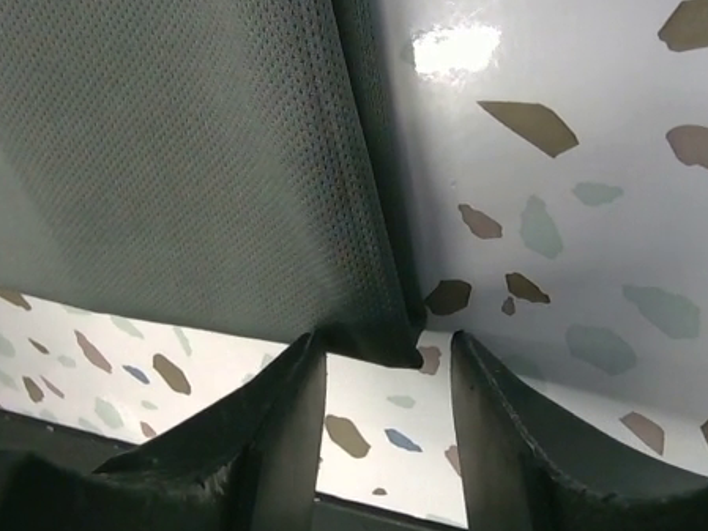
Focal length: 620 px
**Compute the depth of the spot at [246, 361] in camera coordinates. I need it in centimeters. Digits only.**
19.6

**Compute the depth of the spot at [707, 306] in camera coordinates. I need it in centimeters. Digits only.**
11.2

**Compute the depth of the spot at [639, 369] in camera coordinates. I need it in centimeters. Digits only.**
12.8

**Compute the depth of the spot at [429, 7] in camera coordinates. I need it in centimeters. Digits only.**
10.6

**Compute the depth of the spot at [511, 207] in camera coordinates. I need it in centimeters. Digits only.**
12.1

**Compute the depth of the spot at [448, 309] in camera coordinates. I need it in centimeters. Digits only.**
14.4

